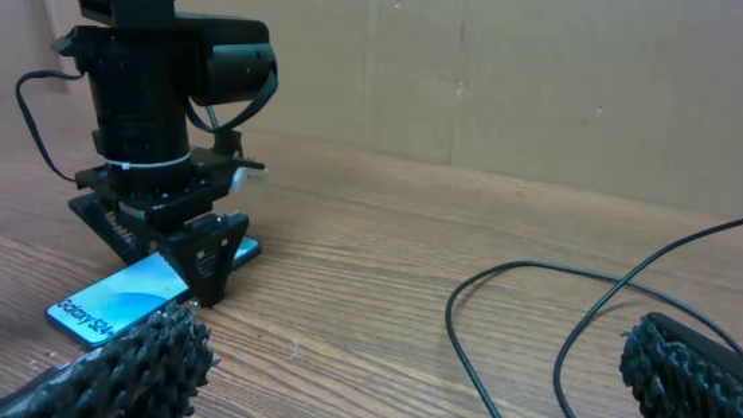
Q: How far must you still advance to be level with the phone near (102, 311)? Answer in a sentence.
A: For the fingertips to be even with the phone near (102, 311), the arm must advance 18.6 cm.
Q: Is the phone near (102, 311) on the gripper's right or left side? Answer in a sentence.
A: The side of the gripper that the phone near (102, 311) is on is the left.
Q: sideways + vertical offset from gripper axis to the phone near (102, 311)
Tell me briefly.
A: You'd move 25.2 cm left and 16.5 cm down.
